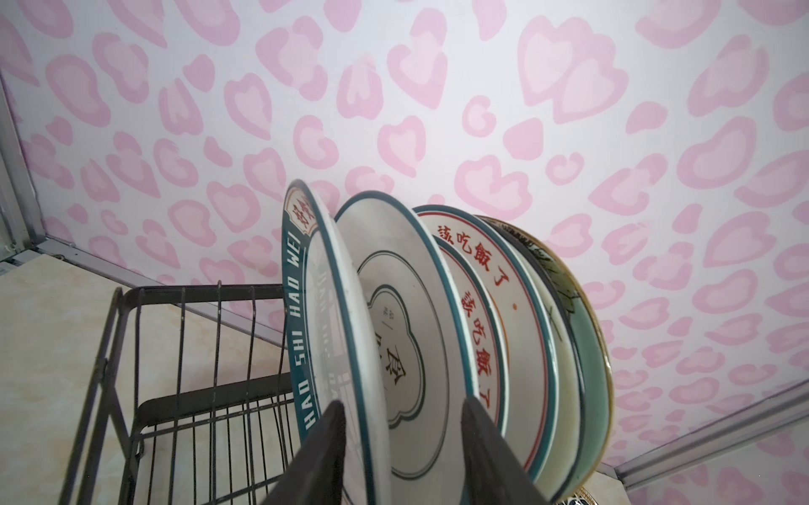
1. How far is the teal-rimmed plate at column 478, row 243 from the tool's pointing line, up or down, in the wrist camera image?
Shift 0.6 inches up to line up.
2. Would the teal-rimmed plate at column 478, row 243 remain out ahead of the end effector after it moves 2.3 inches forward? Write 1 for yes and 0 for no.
1
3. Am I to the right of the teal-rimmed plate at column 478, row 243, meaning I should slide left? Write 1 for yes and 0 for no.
0
